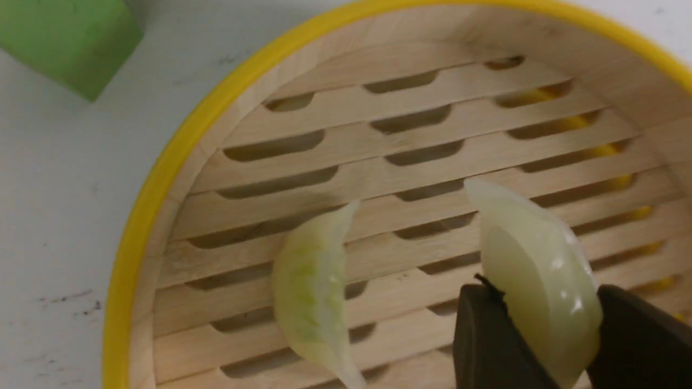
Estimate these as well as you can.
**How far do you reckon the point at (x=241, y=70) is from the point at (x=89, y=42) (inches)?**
2.3

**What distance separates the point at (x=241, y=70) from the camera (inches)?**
5.9

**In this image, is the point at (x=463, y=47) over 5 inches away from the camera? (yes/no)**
Yes

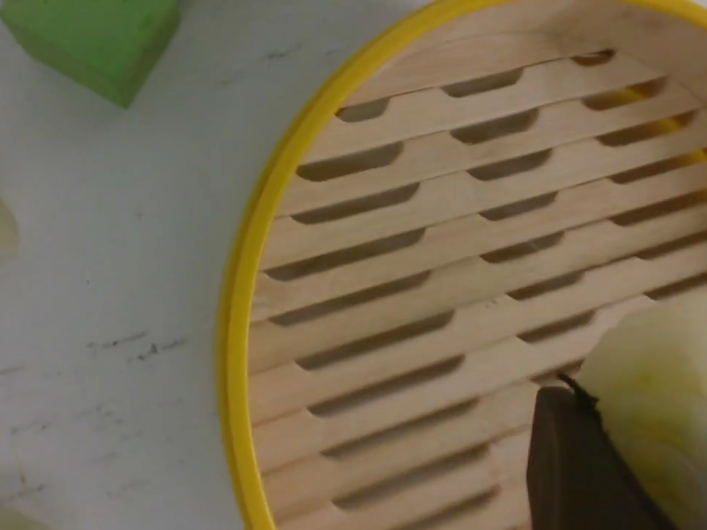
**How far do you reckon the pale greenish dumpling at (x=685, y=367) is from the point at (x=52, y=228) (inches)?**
7.7

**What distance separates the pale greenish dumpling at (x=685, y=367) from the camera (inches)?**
3.9

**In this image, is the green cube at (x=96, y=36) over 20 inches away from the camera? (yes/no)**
No

